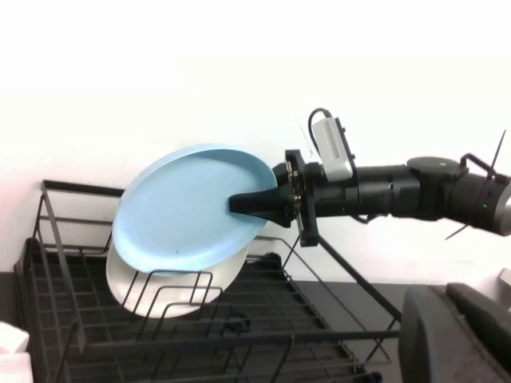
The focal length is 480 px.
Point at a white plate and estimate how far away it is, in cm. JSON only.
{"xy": [217, 277], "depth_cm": 65.9}
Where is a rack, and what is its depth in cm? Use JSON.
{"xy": [245, 343], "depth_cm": 47.3}
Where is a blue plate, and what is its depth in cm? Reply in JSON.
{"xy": [174, 223], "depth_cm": 56.9}
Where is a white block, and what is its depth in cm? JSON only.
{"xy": [13, 337], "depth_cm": 49.9}
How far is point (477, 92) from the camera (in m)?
0.871
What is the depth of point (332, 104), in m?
0.756
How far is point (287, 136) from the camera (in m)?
0.753
